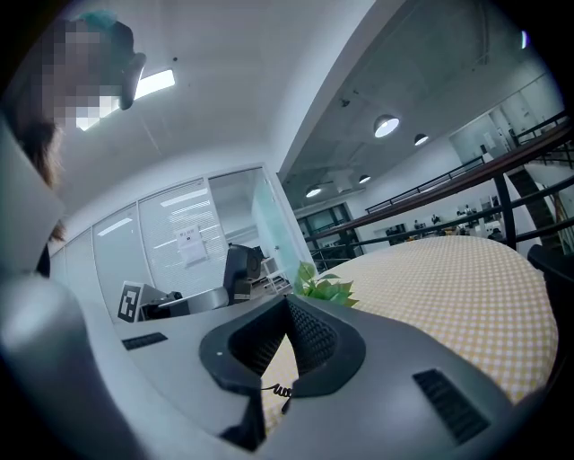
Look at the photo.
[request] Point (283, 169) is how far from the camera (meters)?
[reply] Approximately 2.080 meters.
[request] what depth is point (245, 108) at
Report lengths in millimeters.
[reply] Approximately 1876 millimeters.
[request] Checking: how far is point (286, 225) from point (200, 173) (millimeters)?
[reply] Approximately 1532 millimeters.
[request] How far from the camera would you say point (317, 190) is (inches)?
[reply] Approximately 168.1 inches.
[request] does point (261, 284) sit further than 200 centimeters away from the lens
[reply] Yep.
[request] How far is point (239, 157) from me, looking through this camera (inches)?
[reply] Approximately 78.6 inches.
